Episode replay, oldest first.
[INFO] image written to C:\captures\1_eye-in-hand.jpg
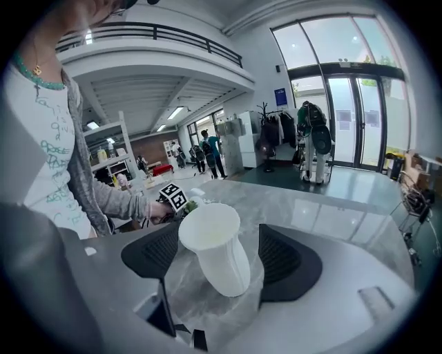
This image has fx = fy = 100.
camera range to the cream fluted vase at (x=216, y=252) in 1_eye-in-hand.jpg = 0.3 ft.
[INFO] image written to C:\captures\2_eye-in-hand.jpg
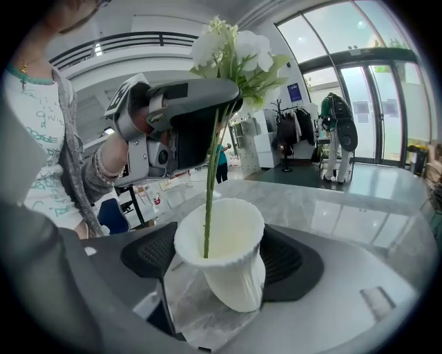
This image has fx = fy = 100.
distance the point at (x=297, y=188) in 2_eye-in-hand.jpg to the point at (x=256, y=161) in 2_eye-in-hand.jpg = 9.7 ft.
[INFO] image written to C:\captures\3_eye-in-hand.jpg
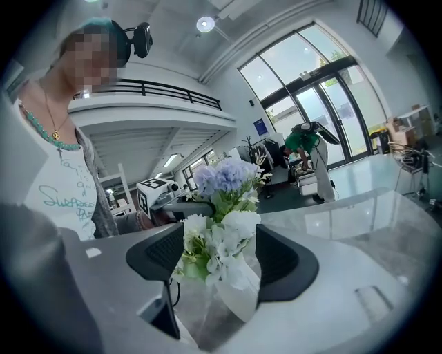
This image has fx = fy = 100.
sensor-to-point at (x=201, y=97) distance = 9.7 ft.
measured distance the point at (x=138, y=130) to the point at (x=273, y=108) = 12.2 ft.
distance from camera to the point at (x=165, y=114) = 5.6 ft.
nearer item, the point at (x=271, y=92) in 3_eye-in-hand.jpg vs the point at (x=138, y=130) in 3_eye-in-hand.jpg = The point at (x=138, y=130) in 3_eye-in-hand.jpg.
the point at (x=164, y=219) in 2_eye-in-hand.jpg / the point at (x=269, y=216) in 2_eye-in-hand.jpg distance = 1.7 ft.
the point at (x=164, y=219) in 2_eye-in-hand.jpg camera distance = 1.7 ft.
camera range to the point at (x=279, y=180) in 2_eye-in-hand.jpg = 6.7 ft.
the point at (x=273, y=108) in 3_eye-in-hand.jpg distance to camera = 8.9 ft.
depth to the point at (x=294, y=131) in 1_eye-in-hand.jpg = 6.9 ft.
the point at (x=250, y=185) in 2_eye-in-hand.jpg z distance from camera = 2.1 ft.
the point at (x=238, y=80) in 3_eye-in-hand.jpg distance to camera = 9.4 ft.
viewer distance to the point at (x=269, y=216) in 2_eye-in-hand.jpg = 1.2 ft.
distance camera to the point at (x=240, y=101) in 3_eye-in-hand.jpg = 10.0 ft.
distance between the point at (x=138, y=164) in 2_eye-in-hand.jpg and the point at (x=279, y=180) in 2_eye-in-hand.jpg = 7.8 ft.
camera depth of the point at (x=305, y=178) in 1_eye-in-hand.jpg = 5.7 ft.
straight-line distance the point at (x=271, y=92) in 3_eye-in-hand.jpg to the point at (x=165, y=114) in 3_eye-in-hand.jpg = 10.1 ft.
